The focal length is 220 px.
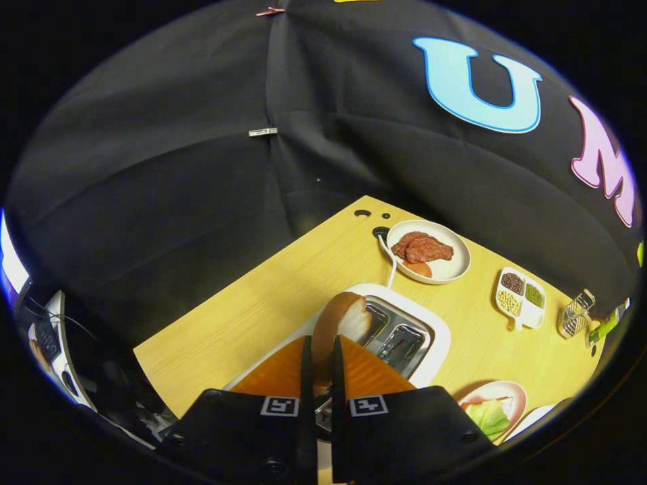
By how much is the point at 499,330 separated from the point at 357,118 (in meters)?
0.73

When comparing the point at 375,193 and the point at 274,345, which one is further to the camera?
the point at 375,193

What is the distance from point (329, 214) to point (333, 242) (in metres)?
0.36

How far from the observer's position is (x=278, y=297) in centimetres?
38.0

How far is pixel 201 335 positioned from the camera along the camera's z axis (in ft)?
0.98

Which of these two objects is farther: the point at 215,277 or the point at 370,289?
the point at 215,277

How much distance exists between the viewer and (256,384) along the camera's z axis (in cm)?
7.9

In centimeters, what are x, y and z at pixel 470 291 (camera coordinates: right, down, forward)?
(31.1, 11.5, 38.2)

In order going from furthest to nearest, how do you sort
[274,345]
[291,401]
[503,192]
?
1. [503,192]
2. [274,345]
3. [291,401]

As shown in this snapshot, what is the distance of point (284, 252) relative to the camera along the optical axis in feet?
1.59

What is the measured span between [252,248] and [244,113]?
0.60m

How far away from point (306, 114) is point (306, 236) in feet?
1.68

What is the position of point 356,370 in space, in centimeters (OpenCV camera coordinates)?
(1.7, 7.5, 9.4)

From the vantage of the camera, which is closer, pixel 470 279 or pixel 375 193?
pixel 470 279

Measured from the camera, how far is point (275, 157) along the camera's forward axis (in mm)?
768

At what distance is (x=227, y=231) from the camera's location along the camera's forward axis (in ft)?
2.46

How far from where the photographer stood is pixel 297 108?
64.7 centimetres

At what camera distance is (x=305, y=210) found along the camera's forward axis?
2.897 feet

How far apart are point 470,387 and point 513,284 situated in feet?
0.99

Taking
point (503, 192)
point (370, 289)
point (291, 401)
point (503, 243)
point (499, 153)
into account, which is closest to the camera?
point (291, 401)

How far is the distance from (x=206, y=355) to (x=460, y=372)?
0.41 m

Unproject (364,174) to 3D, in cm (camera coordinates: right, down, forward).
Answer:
(13.8, -26.4, 70.0)

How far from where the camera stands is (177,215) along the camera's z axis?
0.58m
